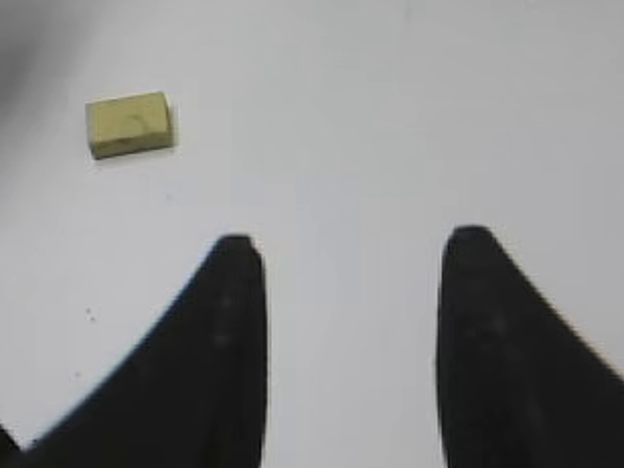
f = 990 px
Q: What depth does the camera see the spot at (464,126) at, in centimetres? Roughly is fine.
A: about 39 cm
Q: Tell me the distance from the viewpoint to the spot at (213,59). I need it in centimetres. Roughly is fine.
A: about 42 cm
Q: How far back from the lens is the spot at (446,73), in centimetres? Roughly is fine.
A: about 41 cm
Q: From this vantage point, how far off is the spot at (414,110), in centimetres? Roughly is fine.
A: about 40 cm
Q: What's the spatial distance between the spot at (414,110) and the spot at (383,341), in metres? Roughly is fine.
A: about 0.10 m
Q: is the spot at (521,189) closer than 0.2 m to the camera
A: no
